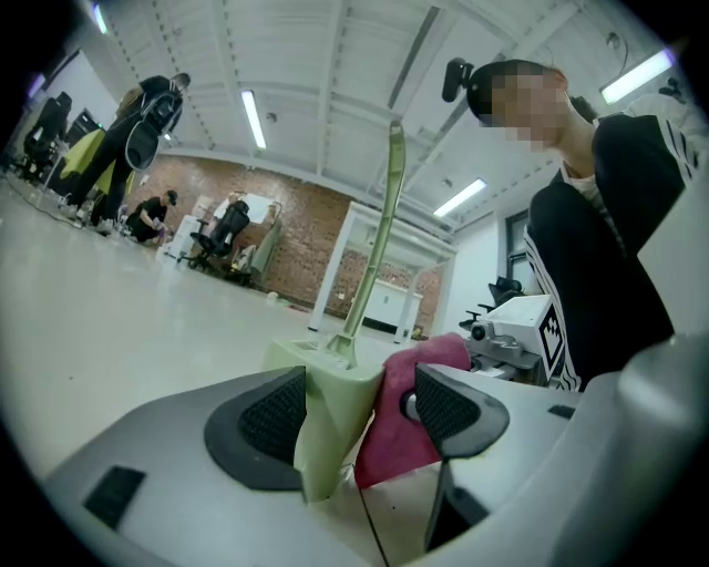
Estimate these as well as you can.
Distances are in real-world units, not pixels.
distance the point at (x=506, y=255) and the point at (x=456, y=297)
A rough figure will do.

1.3 m

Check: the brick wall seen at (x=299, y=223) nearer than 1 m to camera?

No

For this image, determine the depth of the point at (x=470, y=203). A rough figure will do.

3.0 m

